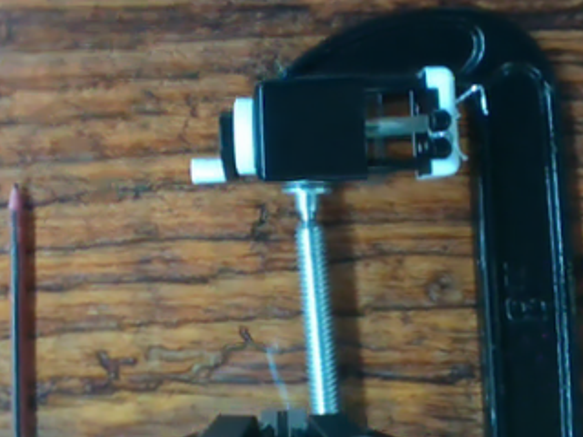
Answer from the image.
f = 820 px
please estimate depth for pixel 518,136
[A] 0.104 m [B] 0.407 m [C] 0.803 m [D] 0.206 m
B

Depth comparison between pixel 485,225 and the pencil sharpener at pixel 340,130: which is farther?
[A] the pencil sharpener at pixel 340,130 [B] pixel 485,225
B

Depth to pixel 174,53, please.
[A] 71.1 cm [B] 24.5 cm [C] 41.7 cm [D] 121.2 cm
C

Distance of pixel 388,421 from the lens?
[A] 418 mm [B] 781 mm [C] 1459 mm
A

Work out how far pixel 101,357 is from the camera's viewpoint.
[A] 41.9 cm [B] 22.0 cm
A

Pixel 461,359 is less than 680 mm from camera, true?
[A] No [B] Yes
B

